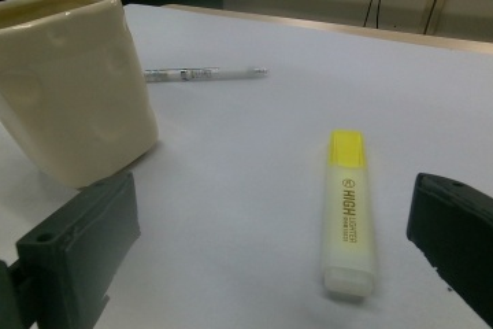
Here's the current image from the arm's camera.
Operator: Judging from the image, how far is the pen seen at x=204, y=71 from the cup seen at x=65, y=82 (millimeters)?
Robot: About 178 mm.
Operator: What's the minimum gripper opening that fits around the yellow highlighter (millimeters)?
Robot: About 24 mm.
